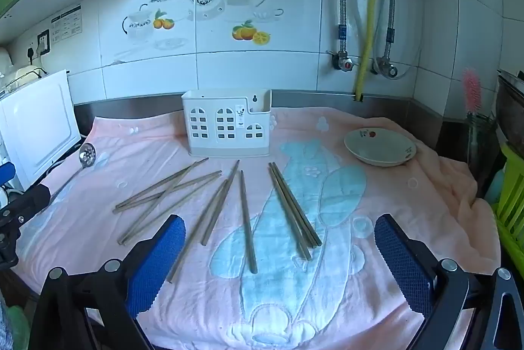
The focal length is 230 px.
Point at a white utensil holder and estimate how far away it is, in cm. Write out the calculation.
Position in the image: (226, 121)
Edge pixels: (185, 123), (269, 123)
Span in pixels = 269 - 185 = 84 px
Real span ≈ 18.7 cm
Depth = focal length × real span / span in pixels = 230 × 18.7 / 84 = 51.2 cm
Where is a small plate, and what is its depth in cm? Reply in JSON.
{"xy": [378, 147], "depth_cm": 56.6}
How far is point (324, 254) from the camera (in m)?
0.299
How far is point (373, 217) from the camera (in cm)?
36.0
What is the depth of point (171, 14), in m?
0.498
